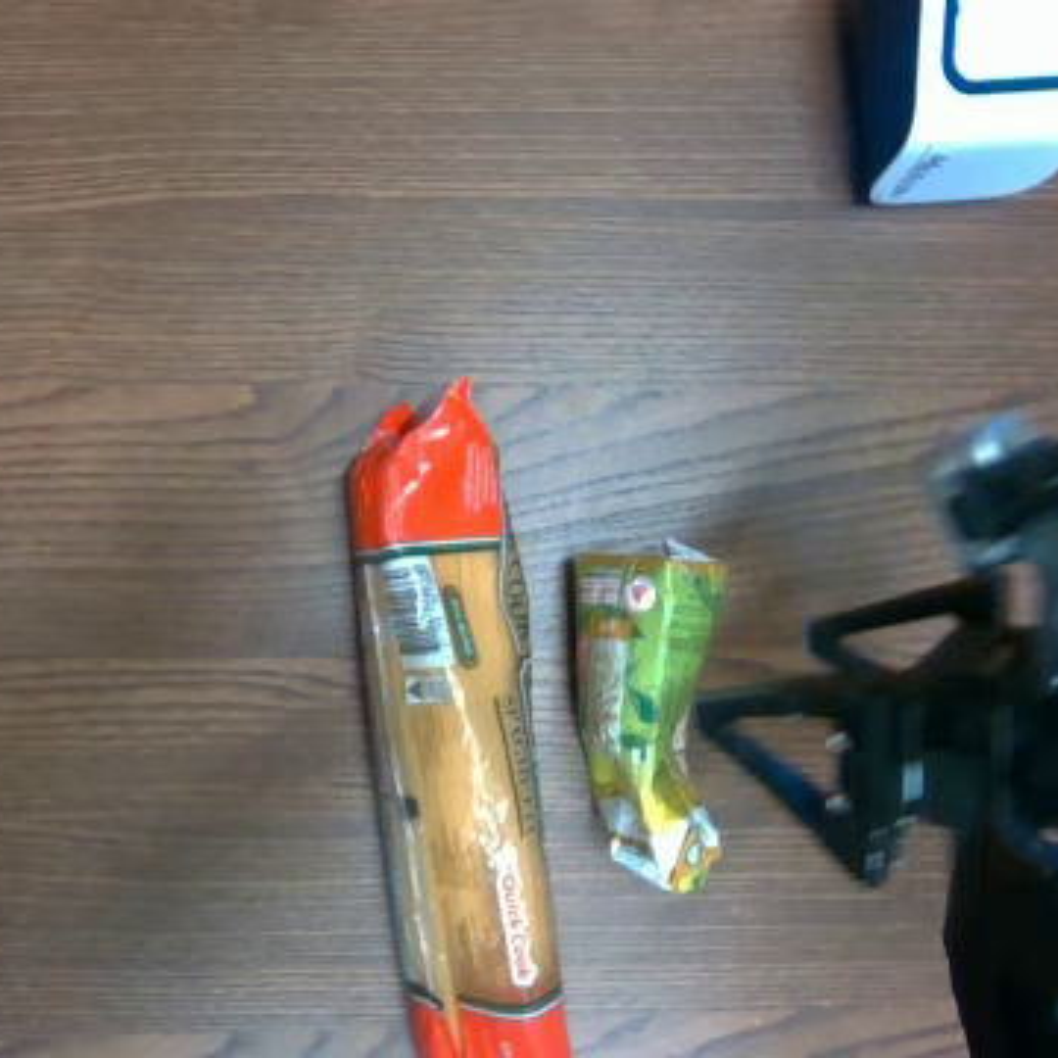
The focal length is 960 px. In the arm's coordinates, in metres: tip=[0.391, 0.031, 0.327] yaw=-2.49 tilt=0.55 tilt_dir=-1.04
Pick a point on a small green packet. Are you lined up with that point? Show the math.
Small green packet: at (650, 589)
Where the gripper would land: (372, 680)
Gap right in the picture ≈ 0.108 m
Gap up in the picture ≈ 0.038 m
Picture right, in the arm's axes = (cos(yaw), sin(yaw)) = (cos(-2.49), sin(-2.49)) = (-0.795, -0.606)
Picture up, in the arm's axes = (-sin(yaw), cos(yaw)) = (0.606, -0.795)
Move = gap right × picture right + gap up × picture up = 0.108 × (-0.795, -0.606) + 0.038 × (0.606, -0.795) = (-0.063, -0.096) m
Target = tip + move = (0.391, 0.031) + (-0.063, -0.096) = (0.328, -0.065) m
Length of the move = √((-0.063)² + (-0.096)²) = 0.115 m
Lined up (within 0.02 m)? 0.115 ≥ 0.02, so no
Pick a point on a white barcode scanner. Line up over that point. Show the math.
White barcode scanner: at (985, 74)
Where the gripper would land: (372, 680)
Gap right in the picture ≈ 0.250 m
Gap up in the picture ≈ 0.255 m
Picture right, in the arm's axes = (cos(yaw), sin(yaw)) = (cos(-2.49), sin(-2.49)) = (-0.795, -0.606)
Picture up, in the arm's axes = (-sin(yaw), cos(yaw)) = (0.606, -0.795)
Move = gap right × picture right + gap up × picture up = 0.250 × (-0.795, -0.606) + 0.255 × (0.606, -0.795) = (-0.044, -0.354) m
Target = tip + move = (0.391, 0.031) + (-0.044, -0.354) = (0.347, -0.323) m
Length of the move = √((-0.044)² + (-0.354)²) = 0.357 m
Lined up already (within 0.02 m)? 0.357 ≥ 0.02, so no
